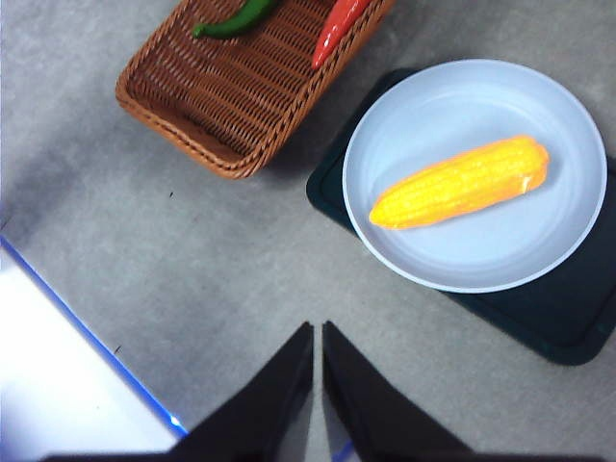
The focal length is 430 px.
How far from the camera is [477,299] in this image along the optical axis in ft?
1.112

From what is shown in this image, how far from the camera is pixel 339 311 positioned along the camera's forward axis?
0.368 metres

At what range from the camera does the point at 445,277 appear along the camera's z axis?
340 millimetres

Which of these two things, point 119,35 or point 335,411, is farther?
point 119,35

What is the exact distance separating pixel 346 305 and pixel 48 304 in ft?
1.011

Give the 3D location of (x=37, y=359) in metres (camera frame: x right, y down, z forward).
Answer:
(-0.273, 0.128, 0.427)

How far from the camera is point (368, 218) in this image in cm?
36.5

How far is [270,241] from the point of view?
0.403 meters

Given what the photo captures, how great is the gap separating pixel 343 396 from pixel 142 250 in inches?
15.68

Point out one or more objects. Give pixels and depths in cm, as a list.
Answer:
- yellow-orange corn (461, 182): 32.6 cm
- green pepper (236, 19): 44.9 cm
- light-blue plate (452, 107): 39.0 cm
- brown wicker basket (228, 91): 45.4 cm

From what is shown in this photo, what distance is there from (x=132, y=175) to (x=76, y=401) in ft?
0.750

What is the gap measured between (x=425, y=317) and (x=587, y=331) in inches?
4.45

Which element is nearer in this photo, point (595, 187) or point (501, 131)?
point (595, 187)

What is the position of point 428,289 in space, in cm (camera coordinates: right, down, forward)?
(9.3, 4.9, 35.6)

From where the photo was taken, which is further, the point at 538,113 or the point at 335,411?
the point at 538,113

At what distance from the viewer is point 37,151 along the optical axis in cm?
51.6

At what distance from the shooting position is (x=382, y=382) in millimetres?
85

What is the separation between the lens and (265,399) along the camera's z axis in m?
0.079
